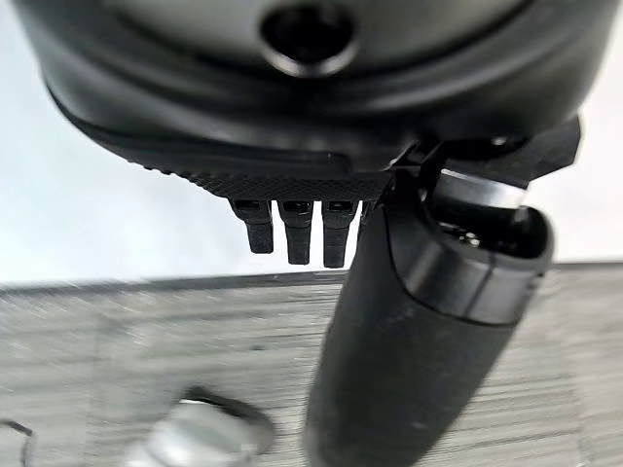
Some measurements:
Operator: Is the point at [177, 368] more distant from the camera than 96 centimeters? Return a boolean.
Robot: False
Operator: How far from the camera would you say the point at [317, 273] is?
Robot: Approx. 59.4 centimeters
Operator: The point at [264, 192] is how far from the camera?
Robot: Approx. 9.0 centimeters
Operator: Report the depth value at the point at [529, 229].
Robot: Approx. 6.1 centimeters
